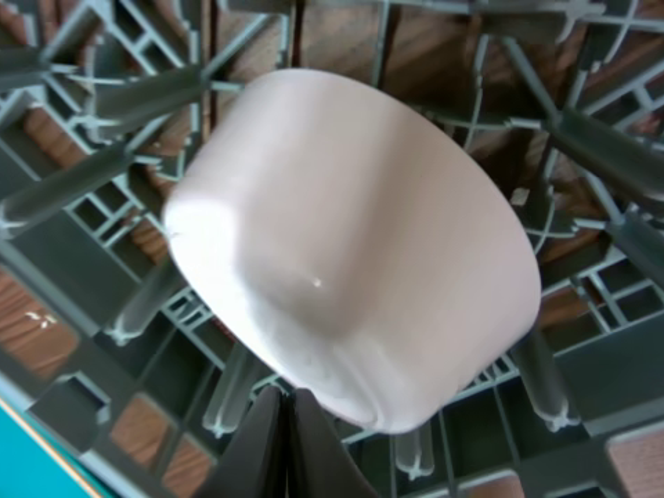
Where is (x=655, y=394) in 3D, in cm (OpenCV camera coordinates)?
(12.6, 5.8, 19.0)

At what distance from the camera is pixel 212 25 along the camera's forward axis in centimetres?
18.4

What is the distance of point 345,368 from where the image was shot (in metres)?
0.110

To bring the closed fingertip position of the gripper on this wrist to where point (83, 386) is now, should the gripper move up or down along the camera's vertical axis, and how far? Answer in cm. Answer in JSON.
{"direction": "down", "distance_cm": 2.7}

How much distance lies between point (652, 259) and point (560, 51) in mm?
83

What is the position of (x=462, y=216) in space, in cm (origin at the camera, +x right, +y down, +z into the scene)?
(2.9, -0.7, 10.4)

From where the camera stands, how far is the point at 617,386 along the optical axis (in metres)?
0.202

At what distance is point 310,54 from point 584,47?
0.100m

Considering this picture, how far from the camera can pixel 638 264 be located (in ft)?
0.597

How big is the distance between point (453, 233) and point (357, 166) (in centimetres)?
2.6

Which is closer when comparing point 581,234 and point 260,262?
point 260,262

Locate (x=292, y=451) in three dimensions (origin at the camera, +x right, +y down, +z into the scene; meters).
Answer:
(-0.007, 0.034, 0.075)

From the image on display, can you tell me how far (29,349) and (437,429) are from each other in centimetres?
27.4

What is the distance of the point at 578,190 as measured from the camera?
0.202 metres

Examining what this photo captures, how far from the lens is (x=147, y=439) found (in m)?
0.325

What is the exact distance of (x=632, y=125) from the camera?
0.593 feet

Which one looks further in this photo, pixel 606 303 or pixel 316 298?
pixel 606 303

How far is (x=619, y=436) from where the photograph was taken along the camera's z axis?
0.187m

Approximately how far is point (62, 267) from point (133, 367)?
0.058m

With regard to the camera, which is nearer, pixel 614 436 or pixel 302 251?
pixel 302 251

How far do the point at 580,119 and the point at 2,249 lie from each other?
234 mm

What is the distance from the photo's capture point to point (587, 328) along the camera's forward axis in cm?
22.8

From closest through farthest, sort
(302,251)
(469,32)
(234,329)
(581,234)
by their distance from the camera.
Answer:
(302,251)
(234,329)
(469,32)
(581,234)

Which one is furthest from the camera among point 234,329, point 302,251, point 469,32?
point 469,32

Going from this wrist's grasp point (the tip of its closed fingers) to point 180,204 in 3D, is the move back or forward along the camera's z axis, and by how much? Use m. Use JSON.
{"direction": "forward", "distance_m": 0.020}

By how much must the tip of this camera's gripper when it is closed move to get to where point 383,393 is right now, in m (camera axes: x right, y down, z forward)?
(0.022, 0.000, 0.015)

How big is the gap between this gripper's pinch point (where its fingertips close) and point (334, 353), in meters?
0.020
